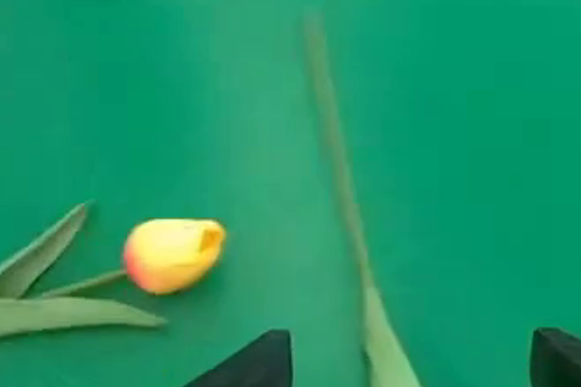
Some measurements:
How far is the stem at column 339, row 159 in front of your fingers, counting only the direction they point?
200 mm.
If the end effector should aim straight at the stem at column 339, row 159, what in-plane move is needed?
17 mm to the left and 1 mm up.
